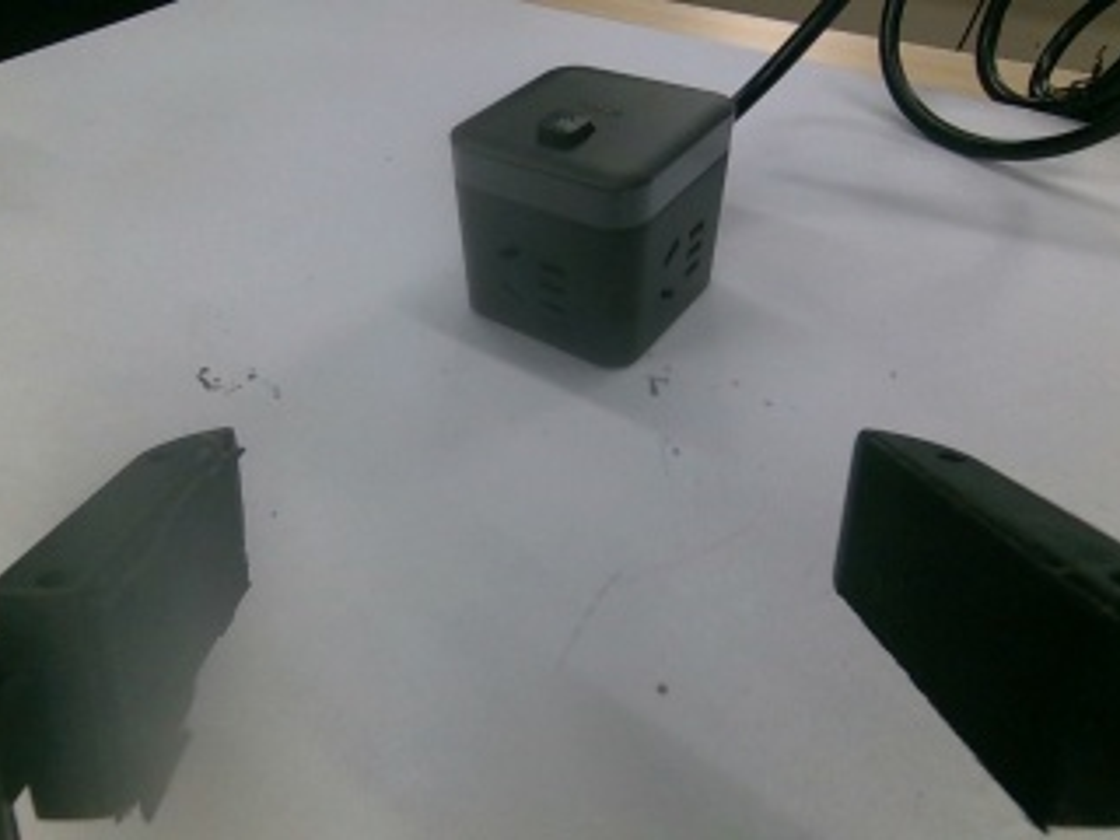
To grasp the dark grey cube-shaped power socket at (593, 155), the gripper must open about 7.0 cm.
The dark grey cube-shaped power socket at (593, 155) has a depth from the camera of 18.4 cm.
